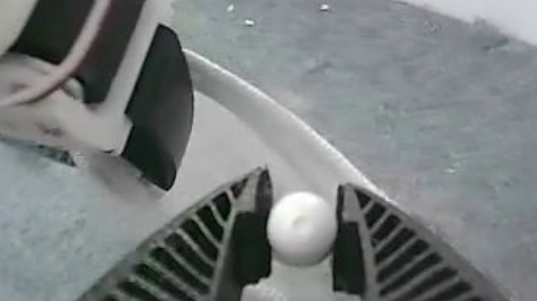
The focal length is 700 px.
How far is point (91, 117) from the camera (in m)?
0.142
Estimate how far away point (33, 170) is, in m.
0.449
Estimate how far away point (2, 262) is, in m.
0.382
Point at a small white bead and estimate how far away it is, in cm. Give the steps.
Position in the image: (302, 226)
Edge pixels: (267, 229), (336, 229)
Apparent size = 336 - 267 = 69 px
True size ≈ 1.2 cm
Depth = focal length · true size / apparent size = 700 · 1.2 / 69 = 12.2 cm
